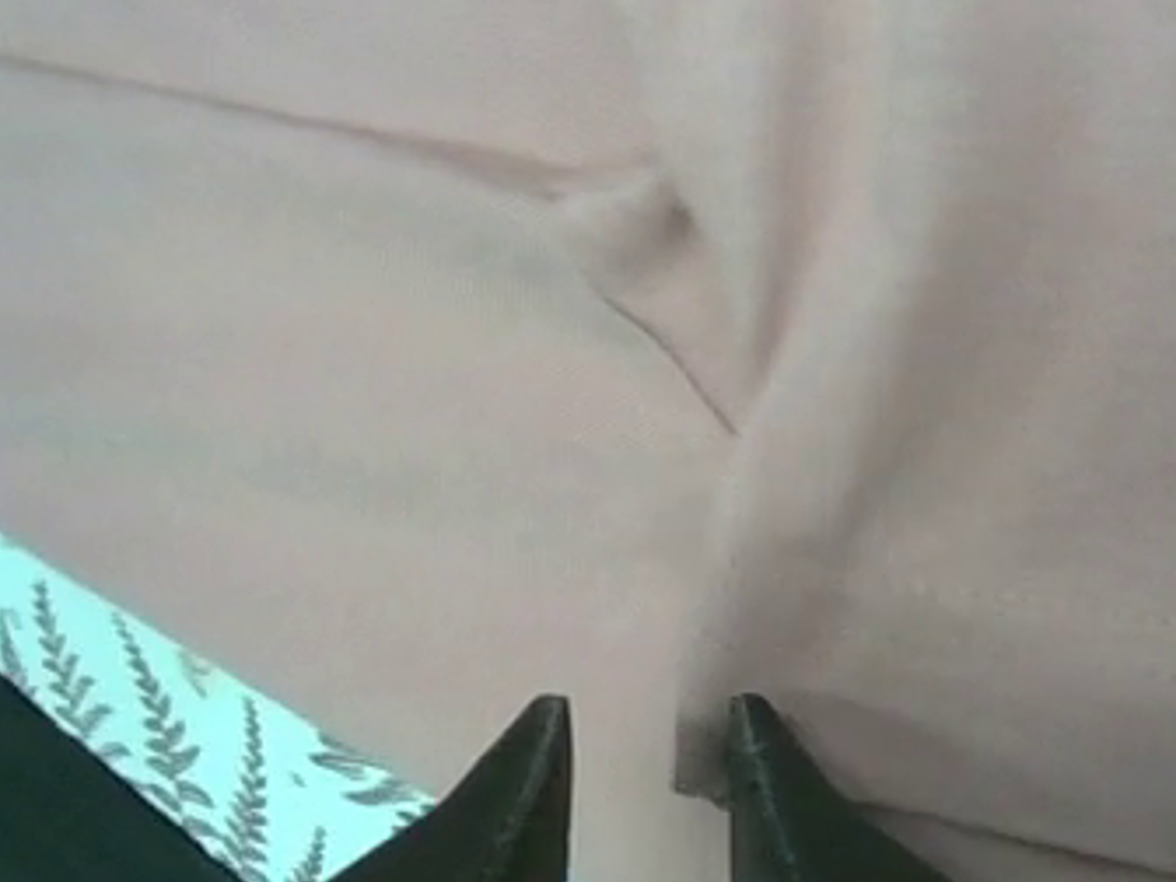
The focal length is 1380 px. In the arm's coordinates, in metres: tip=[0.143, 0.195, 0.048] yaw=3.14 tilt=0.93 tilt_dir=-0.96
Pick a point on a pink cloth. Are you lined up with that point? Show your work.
Pink cloth: at (1044, 236)
Spot straight below the gripper: (771, 680)
Gap right in the image ≈ 0.030 m
Gap up in the image ≈ 0.052 m
Image right, in the arm's axes = (cos(yaw), sin(yaw)) = (cos(3.14), sin(3.14)) = (-1.000, 0.002)
Image up, in the arm's axes = (-sin(yaw), cos(yaw)) = (-0.002, -1.000)
Move = gap right × image right + gap up × image up = 0.030 × (-1.000, 0.002) + 0.052 × (-0.002, -1.000) = (-0.030, -0.052) m
New position = tip + move = (0.143, 0.195) + (-0.030, -0.052) = (0.113, 0.143) m
Length of the move = √((-0.030)² + (-0.052)²) = 0.060 m
Lined up (within 0.02 m)? 0.060 ≥ 0.02, so no
